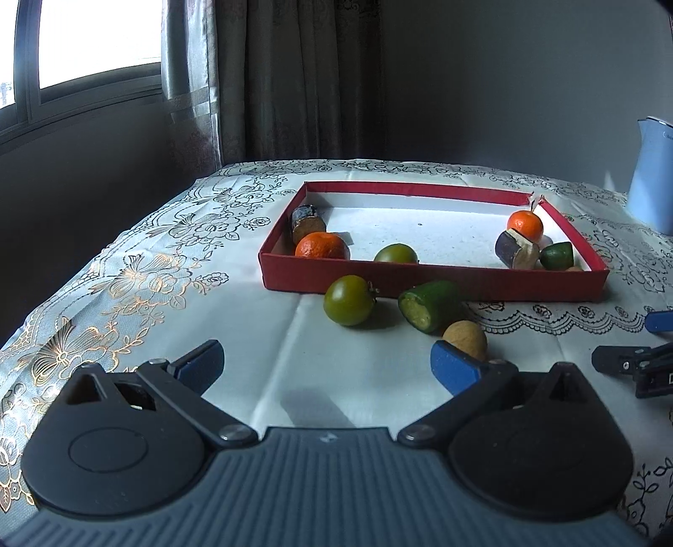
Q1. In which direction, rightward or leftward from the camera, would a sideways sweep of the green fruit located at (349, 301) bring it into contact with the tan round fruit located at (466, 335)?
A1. Rightward.

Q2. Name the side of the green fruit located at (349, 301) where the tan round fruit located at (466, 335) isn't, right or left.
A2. Left.

